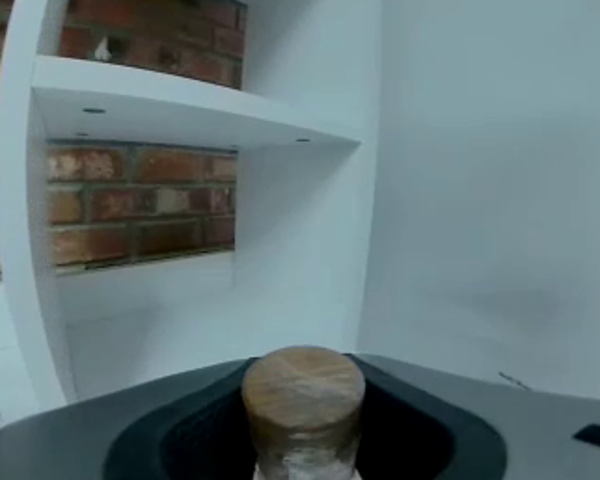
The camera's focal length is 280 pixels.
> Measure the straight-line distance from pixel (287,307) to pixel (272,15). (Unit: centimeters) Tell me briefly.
A string stretched from pixel (287,307) to pixel (272,15) would measure 40.8 cm.
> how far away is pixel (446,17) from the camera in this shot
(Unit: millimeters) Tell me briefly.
The distance from the camera to pixel (446,17) is 450 mm.
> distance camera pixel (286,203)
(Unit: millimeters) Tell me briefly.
Pixel (286,203) sits 348 mm from the camera.
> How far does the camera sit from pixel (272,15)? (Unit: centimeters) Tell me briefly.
From where the picture was taken, pixel (272,15) is about 32.7 cm away.
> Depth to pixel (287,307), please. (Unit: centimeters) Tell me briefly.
Looking through the camera, pixel (287,307) is about 36.7 cm away.
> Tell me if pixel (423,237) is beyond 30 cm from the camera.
yes
